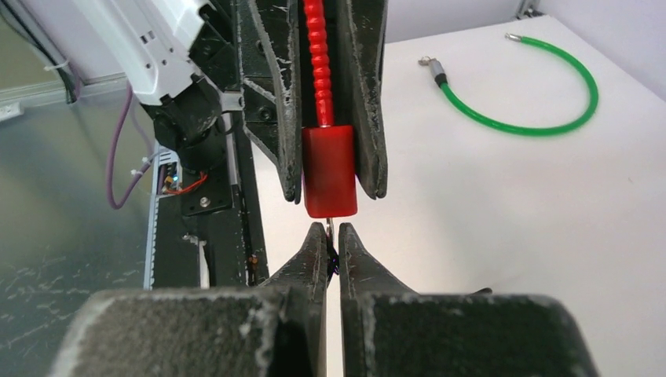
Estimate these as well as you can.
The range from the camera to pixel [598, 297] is 38.4 cm.
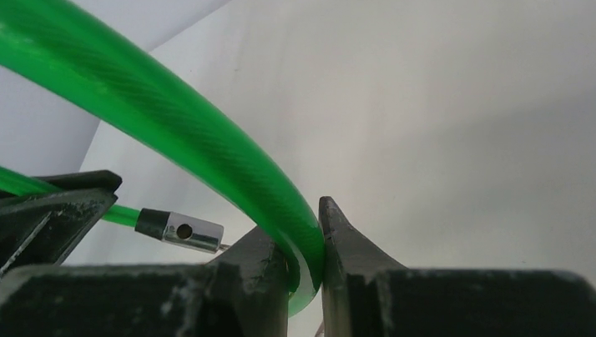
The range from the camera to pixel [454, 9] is 29.8 cm.
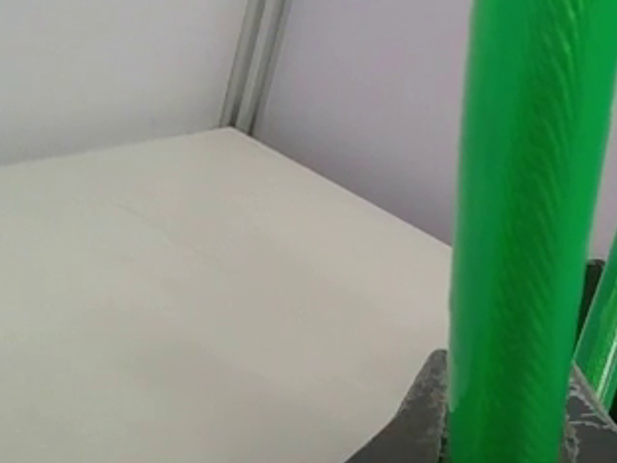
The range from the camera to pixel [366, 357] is 60.5 cm.
